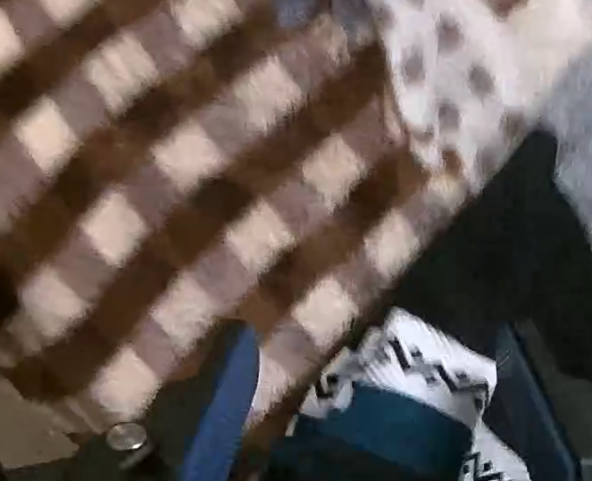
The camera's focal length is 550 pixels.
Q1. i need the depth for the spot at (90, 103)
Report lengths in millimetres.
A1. 143 mm

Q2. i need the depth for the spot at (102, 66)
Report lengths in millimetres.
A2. 142 mm

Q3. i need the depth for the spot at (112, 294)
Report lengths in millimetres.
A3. 151 mm

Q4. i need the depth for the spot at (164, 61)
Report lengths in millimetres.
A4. 147 mm

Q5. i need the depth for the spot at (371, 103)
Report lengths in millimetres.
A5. 164 mm

